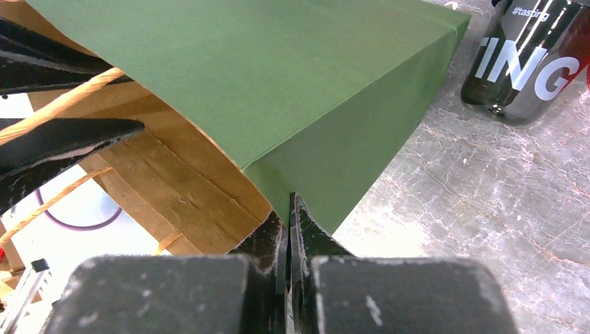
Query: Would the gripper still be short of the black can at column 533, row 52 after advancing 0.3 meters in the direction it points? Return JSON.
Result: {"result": false}
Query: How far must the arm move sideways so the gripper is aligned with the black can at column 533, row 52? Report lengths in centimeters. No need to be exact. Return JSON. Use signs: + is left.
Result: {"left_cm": -18}
